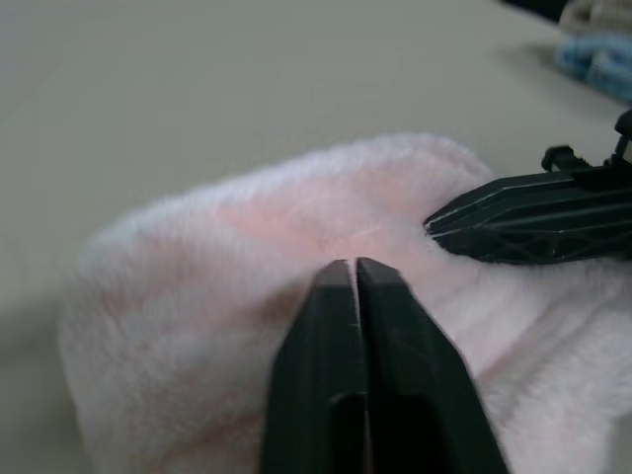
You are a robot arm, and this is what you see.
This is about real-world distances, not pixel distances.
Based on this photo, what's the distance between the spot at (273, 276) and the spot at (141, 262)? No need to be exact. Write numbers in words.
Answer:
three centimetres
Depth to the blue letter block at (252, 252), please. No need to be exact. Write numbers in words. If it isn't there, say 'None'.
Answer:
None
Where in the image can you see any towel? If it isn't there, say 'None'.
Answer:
(238, 227)
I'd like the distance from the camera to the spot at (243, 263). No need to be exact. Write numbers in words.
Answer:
ten centimetres
